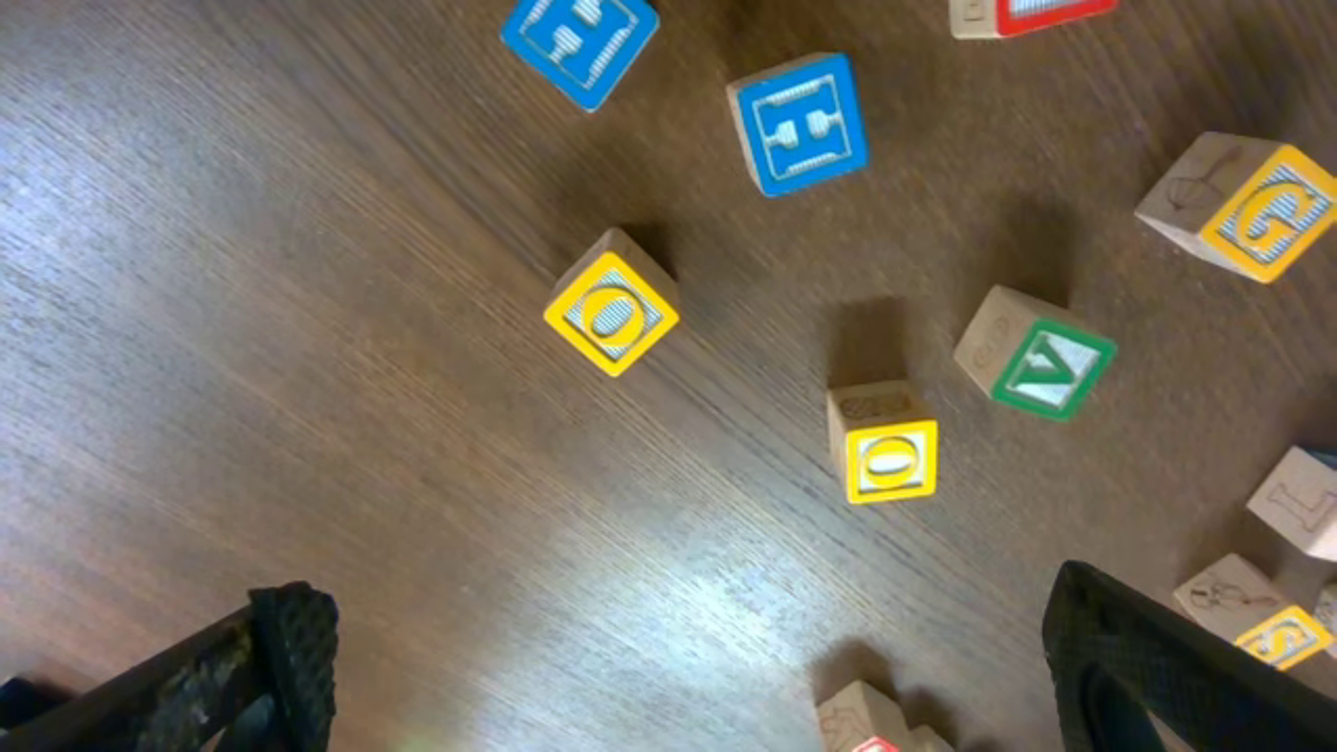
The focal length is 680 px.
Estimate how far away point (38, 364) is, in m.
0.25
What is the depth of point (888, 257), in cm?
23.0
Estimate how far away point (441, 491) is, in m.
0.27
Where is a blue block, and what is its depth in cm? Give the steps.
Pixel: (796, 105)
Opposite edges: (786, 67), (819, 181)
Size in the image = √((819 - 786)² + (181 - 67)²) = 119 px
Real size ≈ 3.1 cm
Depth = focal length · real size / size in the image = 680 · 3.1 / 119 = 17.7 cm
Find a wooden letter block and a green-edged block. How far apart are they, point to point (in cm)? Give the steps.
Wooden letter block: pixel (611, 312), depth ≈ 20.5 cm
Green-edged block: pixel (1051, 374), depth ≈ 21.4 cm
Offset across the image ≈ 14.0 cm
Depth offset = 21.4 - 20.5 = 0.9 cm
Distance = √(offset across the image² + depth offset²) = √(14.0² + 0.9²) = 14.0 cm
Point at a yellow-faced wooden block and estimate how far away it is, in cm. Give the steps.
Pixel: (880, 418)
Opposite edges: (876, 382), (893, 500)
Size in the image = √((893 - 876)² + (500 - 382)²) = 119 px
Real size ≈ 4.2 cm
Depth = focal length · real size / size in the image = 680 · 4.2 / 119 = 24.0 cm
